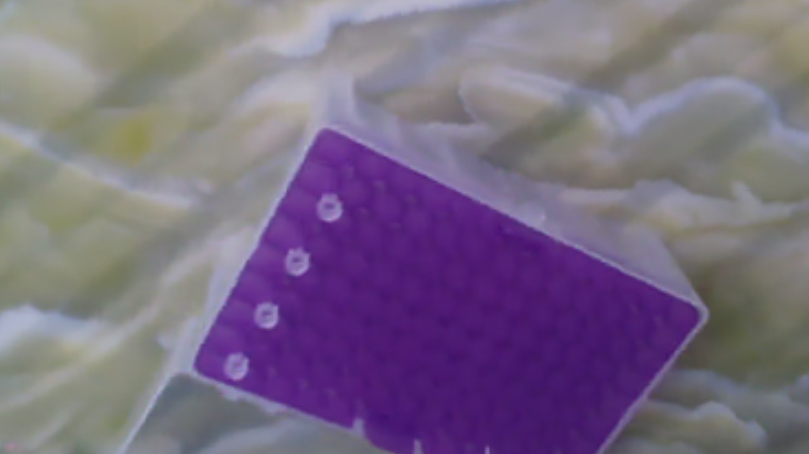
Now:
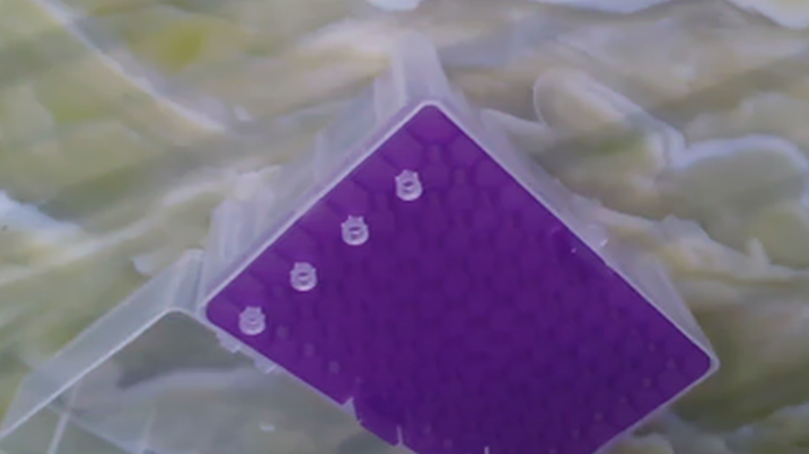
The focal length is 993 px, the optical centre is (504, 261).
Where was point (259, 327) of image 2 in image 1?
[243, 370]
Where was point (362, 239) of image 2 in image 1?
[305, 267]
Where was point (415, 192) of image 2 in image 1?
[337, 213]
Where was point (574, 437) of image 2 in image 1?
[588, 415]
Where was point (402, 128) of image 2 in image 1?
[307, 157]
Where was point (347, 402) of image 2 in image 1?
[354, 425]
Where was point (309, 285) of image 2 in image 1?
[273, 322]
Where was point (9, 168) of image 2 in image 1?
[27, 283]
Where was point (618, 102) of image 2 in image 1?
[546, 84]
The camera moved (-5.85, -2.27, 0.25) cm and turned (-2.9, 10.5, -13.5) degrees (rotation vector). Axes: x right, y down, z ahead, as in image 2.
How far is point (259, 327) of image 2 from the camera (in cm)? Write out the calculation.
In image 1: (243, 370)
Lens distortion: small
Corrected for the turn = (243, 370) rotated by (2.9, -10.5, 13.5) degrees = (25, 235)
Disparity in x = 25 - 259 = -234 px
Pixels from centre = 25 - 504 = -479 px
Depth = (focal length * move right - pixels from centre * move ahead) / disparity = (993 * (-5.85) - (-479) * 0.25) / (-234) = (-5809.05 - (-119.75)) / (-234) = -5689.3 / (-234) = 24.3 cm
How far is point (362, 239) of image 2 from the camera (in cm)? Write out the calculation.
In image 1: (305, 267)
Lens distortion: small
Corrected for the turn = (305, 267) rotated by (2.9, -10.5, 13.5) degrees = (118, 144)
Disparity in x = 118 - 362 = -244 px
Pixels from centre = 118 - 504 = -386 px
Depth = (focal length * move right - pixels from centre * move ahead) / disparity = (993 * (-5.85) - (-386) * 0.25) / (-244) = (-5809.05 - (-96.5)) / (-244) = -5712.55 / (-244) = 23.4 cm
